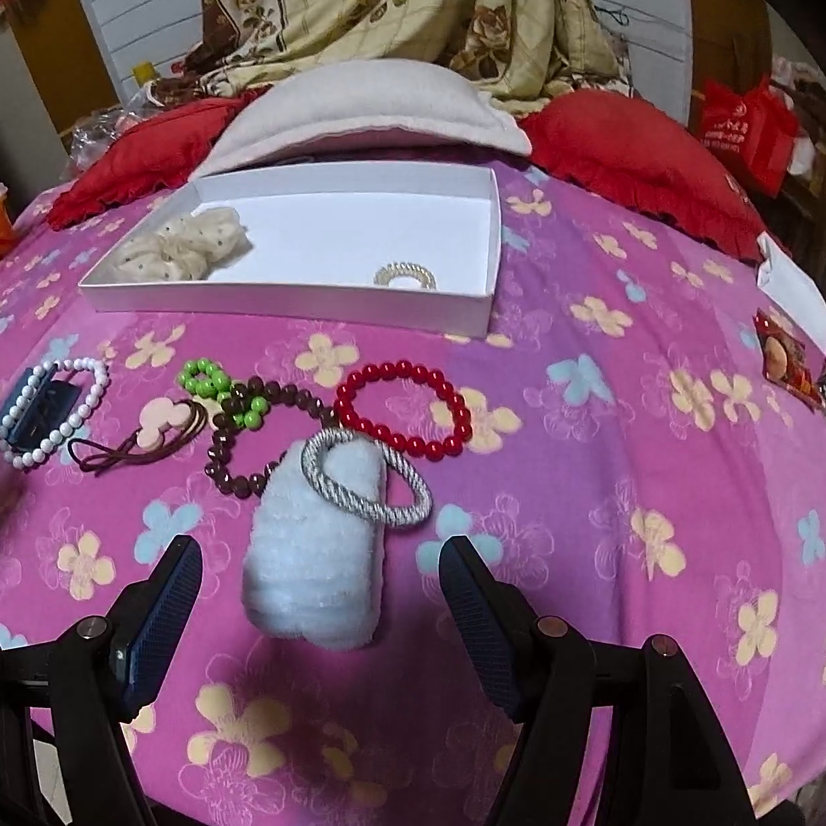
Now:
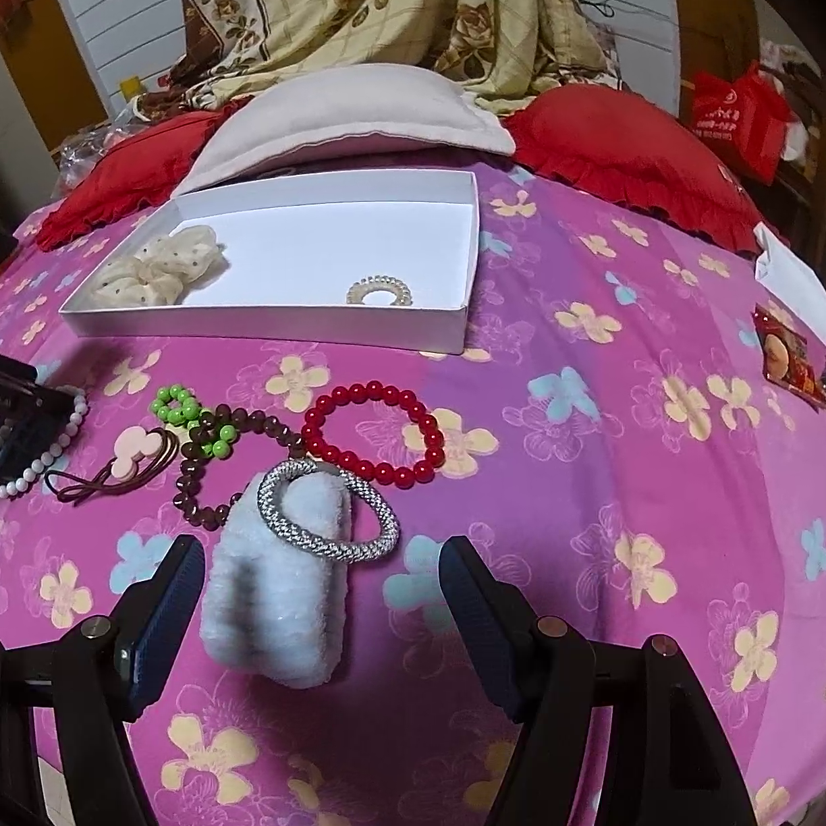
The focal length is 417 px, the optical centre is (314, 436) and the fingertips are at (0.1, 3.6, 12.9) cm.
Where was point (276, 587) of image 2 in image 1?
[321, 547]
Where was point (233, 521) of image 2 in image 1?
[275, 485]
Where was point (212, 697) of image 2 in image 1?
[244, 665]
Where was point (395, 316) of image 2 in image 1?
[420, 300]
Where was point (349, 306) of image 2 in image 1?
[376, 288]
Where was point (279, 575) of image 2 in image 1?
[325, 535]
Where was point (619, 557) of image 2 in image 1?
[635, 528]
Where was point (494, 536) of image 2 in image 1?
[519, 507]
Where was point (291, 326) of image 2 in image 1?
[319, 305]
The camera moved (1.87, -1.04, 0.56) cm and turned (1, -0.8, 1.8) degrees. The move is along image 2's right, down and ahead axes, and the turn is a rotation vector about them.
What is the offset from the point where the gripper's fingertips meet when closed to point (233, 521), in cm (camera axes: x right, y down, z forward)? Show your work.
Match in image 1: (275, 485)
Lens distortion: small
Corrected for the turn = (275, 485) rotated by (-1, 0.8, -1.8) degrees = (282, 493)
Shift in x = 282 - 233 = 49 px
Pixels from centre = 282 - 314 = -32 px
Depth = (focal length * move right - pixels from centre * move ahead) / shift = (417 * 1.87 - (-32) * 0.56) / 49 = (779.79 - (-17.92)) / 49 = 797.71 / 49 = 16.3 cm
Right of the camera = (x - centre x) * depth / focal length = (233 - 314) * 16.3 / 417 = -3.2 cm
Down from the camera = (y - centre y) * depth / focal length = (521 - 436) * 16.3 / 417 = 3.3 cm
From the fingertips = (right, down, depth) - fingertips = (-3.2, 3.3, 16.3) - (0.1, 3.6, 12.9) = (-3.3, -0.3, 3.4) cm
If I closed now, would that point be between the fingertips? no
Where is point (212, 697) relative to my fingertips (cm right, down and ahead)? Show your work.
Match in image 1: (244, 665)
Lens distortion: too large to triangulate
Estimated depth ~ 14.7 cm
Right of the camera ~ -4.3 cm
Down from the camera ~ 11.0 cm
From the fingertips = (right, down, depth) - fingertips = (-4.3, 11.0, 14.7) - (0.1, 3.6, 12.9) = (-4.4, 7.4, 1.8) cm
If I closed now, would that point be between the fingertips? no
